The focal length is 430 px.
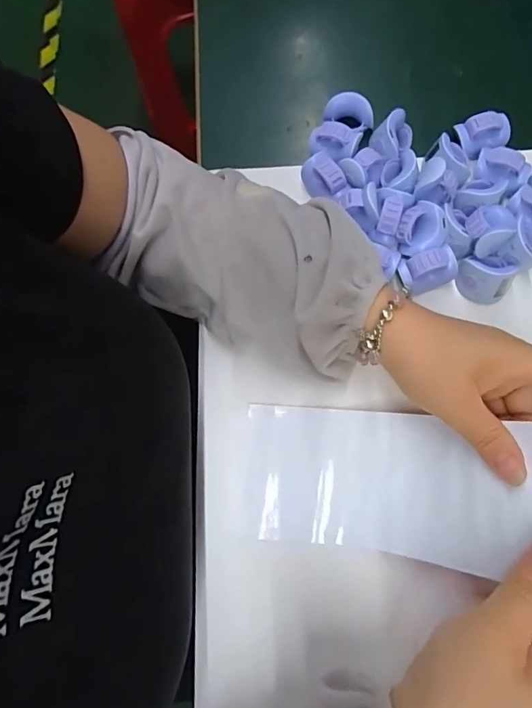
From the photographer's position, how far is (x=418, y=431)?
284mm

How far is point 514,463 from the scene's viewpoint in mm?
232

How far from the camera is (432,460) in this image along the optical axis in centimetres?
27.9

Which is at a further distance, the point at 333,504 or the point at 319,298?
the point at 333,504

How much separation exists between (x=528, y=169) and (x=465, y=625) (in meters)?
0.306

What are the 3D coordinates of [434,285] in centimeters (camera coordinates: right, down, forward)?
(12.9, -5.3, 30.9)

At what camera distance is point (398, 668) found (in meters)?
0.264

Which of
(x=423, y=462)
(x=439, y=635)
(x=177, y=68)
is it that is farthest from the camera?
(x=177, y=68)

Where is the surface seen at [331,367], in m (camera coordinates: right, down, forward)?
(0.044, 0.006, 0.279)

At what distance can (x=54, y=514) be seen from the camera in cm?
18.9

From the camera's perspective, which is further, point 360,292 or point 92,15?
point 92,15

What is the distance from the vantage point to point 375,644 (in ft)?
0.910

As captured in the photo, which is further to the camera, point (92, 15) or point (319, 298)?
point (92, 15)

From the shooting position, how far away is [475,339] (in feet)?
0.785

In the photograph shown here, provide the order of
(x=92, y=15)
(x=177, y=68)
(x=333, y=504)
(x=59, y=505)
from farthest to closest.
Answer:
(x=92, y=15) → (x=177, y=68) → (x=333, y=504) → (x=59, y=505)

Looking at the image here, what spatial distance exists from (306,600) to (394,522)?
7.7cm

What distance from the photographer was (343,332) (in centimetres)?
26.3

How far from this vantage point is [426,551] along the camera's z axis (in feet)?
0.894

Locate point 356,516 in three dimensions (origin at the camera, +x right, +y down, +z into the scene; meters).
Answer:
(0.065, 0.108, 0.307)

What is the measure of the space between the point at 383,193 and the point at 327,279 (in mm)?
102

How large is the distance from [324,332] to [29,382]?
0.670 ft

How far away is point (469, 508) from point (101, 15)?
188.5 cm

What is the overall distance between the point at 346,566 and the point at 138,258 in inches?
9.68
